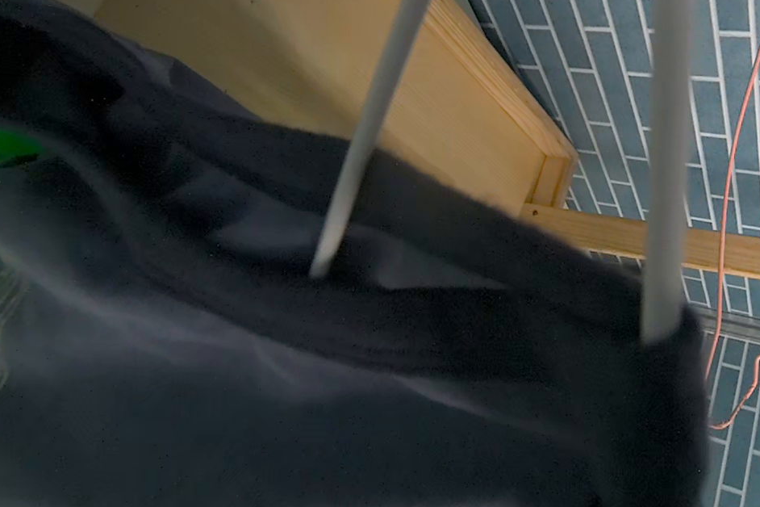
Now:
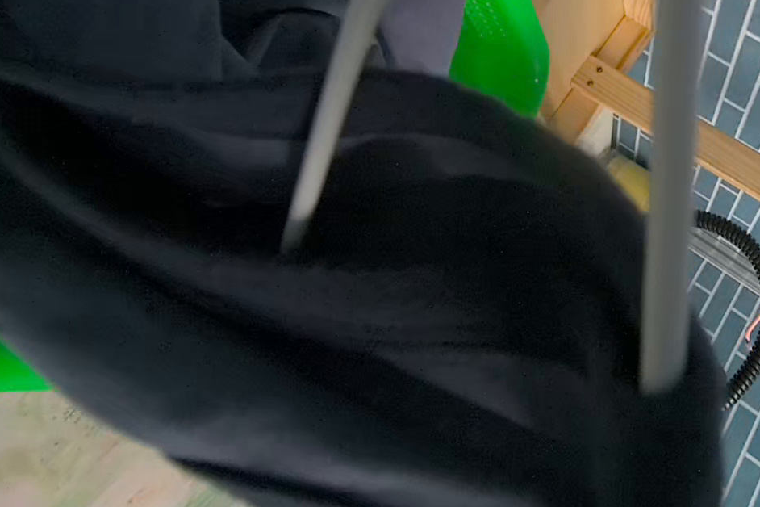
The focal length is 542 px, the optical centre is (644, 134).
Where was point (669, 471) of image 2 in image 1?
on the gripper
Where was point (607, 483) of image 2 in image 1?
on the gripper
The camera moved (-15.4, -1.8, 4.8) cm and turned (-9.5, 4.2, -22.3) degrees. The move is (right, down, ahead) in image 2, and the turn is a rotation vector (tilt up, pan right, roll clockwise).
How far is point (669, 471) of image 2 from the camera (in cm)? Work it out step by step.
Match in image 1: it moves with the camera, so can't triangulate
Estimated depth ~ 8.1 cm
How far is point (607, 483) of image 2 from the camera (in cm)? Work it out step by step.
Match in image 1: it moves with the camera, so can't triangulate
Estimated depth ~ 7.3 cm
